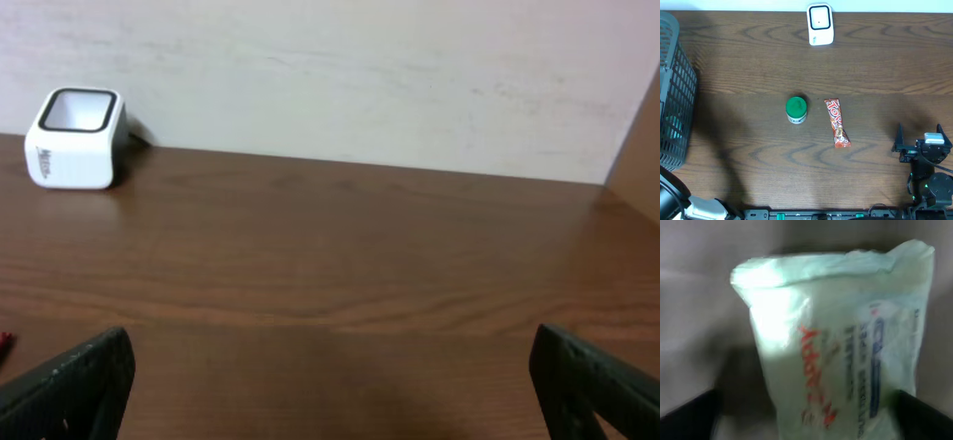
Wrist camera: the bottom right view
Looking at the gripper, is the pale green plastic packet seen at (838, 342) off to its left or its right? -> right
